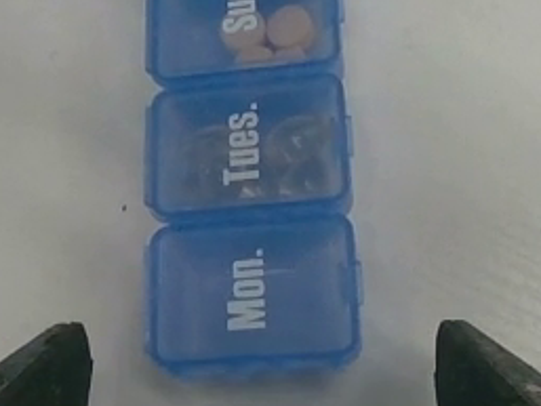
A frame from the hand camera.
Query: Which object, point (203, 247) or point (70, 74), has more distance to the camera?
(A) point (203, 247) (B) point (70, 74)
Result: B
Query: Distance of point (165, 276) from the lens?
(A) 155 millimeters (B) 316 millimeters (C) 76 millimeters
Result: A
Query: How much distance separates the camera from point (455, 198)?
(A) 16 millimeters (B) 77 millimeters (C) 169 millimeters (D) 35 millimeters
Result: C
Query: Nearer to camera: point (407, 118), or point (302, 299)?
(A) point (302, 299) (B) point (407, 118)
Result: A
Query: Is point (331, 194) at less than 300 millimeters from the camera?
(A) No (B) Yes
Result: B
